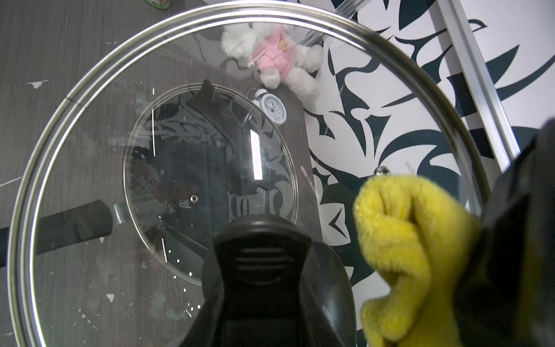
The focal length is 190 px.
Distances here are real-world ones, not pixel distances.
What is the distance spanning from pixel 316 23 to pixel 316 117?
1.896 feet

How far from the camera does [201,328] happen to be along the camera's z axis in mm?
68

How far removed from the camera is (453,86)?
41.9 cm

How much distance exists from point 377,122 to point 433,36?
7.97 inches

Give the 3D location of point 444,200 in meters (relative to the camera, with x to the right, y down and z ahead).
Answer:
(0.066, 0.009, 0.072)

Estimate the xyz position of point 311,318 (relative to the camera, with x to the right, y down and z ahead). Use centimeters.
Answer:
(1.5, 4.5, 6.6)

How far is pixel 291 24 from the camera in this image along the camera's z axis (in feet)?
0.431

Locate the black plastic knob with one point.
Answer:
[261, 246]

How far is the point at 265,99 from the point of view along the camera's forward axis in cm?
49.2

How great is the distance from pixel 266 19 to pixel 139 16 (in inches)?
15.39

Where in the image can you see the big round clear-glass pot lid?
[90,156]

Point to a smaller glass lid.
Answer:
(210,144)

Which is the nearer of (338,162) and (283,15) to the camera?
(283,15)

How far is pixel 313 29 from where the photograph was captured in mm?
130

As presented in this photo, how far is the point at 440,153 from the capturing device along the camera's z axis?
1.422 ft

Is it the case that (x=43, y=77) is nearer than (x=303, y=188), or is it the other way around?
(x=43, y=77)

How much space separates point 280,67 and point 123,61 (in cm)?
45.9

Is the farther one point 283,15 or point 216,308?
point 283,15

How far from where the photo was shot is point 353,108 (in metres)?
0.584

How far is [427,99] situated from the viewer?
118mm
